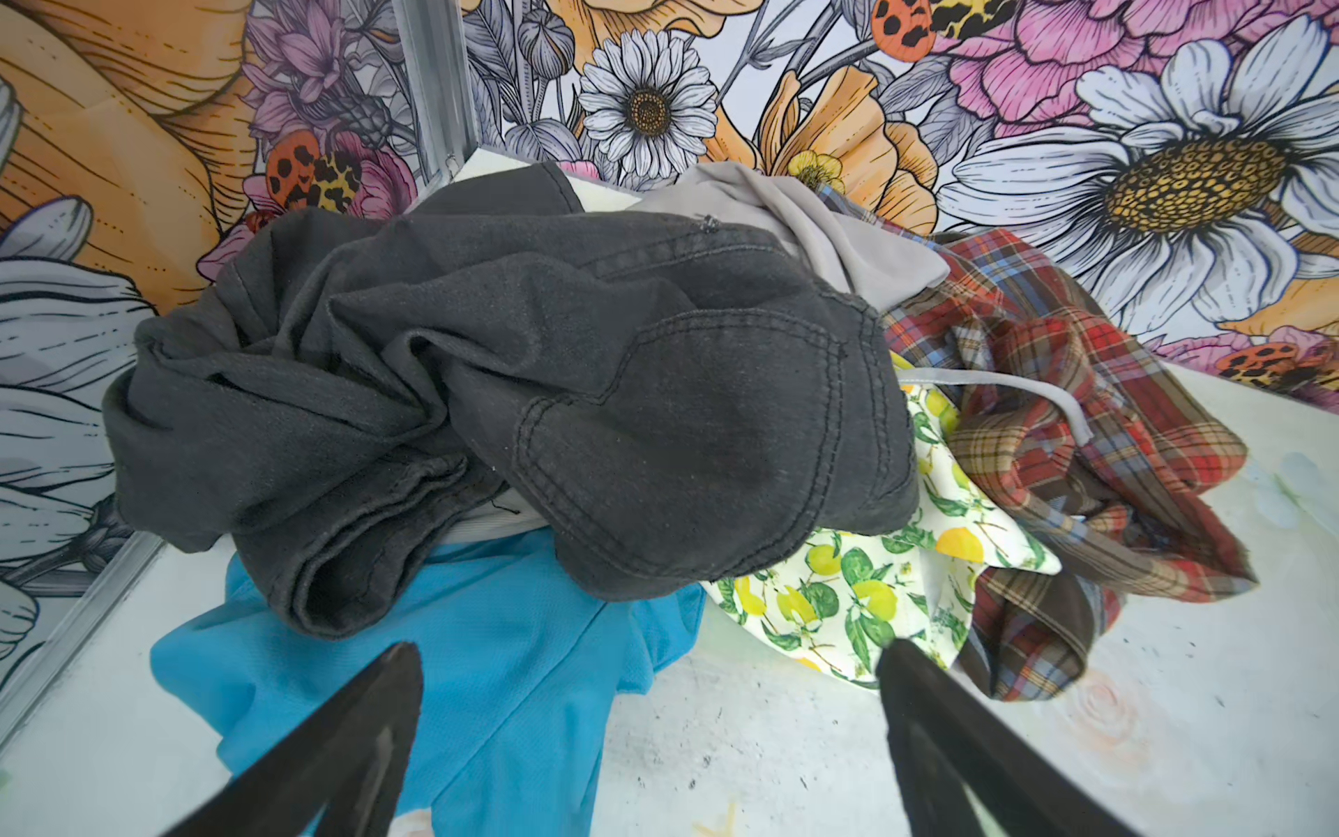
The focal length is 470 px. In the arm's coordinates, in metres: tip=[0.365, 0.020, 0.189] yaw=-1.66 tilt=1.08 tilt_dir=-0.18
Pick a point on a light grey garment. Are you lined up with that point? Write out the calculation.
Light grey garment: at (818, 225)
Spot straight below the gripper: (602, 716)
Error right in the picture: about 0.133 m
Error up in the picture: about 0.266 m
Picture right, in the arm's axes = (cos(yaw), sin(yaw)) = (cos(-1.66), sin(-1.66)) = (-0.089, -0.996)
Picture up, in the arm's axes = (-sin(yaw), cos(yaw)) = (0.996, -0.089)
Move = error right * picture right + error up * picture up = 0.133 * (-0.089, -0.996) + 0.266 * (0.996, -0.089) = (0.253, -0.156) m
New position = tip + move = (0.365, 0.020) + (0.253, -0.156) = (0.618, -0.136) m
Distance to move = sqrt(0.253^2 + (-0.156)^2) = 0.297 m
Lined up (within 0.02 m)? 0.297 >= 0.02, so no
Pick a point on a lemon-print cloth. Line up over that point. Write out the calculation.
Lemon-print cloth: at (855, 593)
Spot straight below the gripper: (602, 716)
Error right in the picture: about 0.149 m
Error up in the picture: about 0.059 m
Picture right, in the arm's axes = (cos(yaw), sin(yaw)) = (cos(-1.66), sin(-1.66)) = (-0.089, -0.996)
Picture up, in the arm's axes = (-sin(yaw), cos(yaw)) = (0.996, -0.089)
Move = error right * picture right + error up * picture up = 0.149 * (-0.089, -0.996) + 0.059 * (0.996, -0.089) = (0.046, -0.154) m
New position = tip + move = (0.365, 0.020) + (0.046, -0.154) = (0.411, -0.134) m
Distance to move = sqrt(0.046^2 + (-0.154)^2) = 0.161 m
Already lined up (within 0.02 m)? 0.161 >= 0.02, so no
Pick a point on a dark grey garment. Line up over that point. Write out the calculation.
Dark grey garment: at (542, 405)
Spot straight below the gripper: (602, 716)
Error right in the picture: about -0.034 m
Error up in the picture: about 0.098 m
Picture right, in the arm's axes = (cos(yaw), sin(yaw)) = (cos(-1.66), sin(-1.66)) = (-0.089, -0.996)
Picture up, in the arm's axes = (-sin(yaw), cos(yaw)) = (0.996, -0.089)
Move = error right * picture right + error up * picture up = -0.034 * (-0.089, -0.996) + 0.098 * (0.996, -0.089) = (0.101, 0.025) m
New position = tip + move = (0.365, 0.020) + (0.101, 0.025) = (0.466, 0.045) m
Distance to move = sqrt(0.101^2 + 0.025^2) = 0.104 m
Already lined up (within 0.02 m)? 0.104 >= 0.02, so no
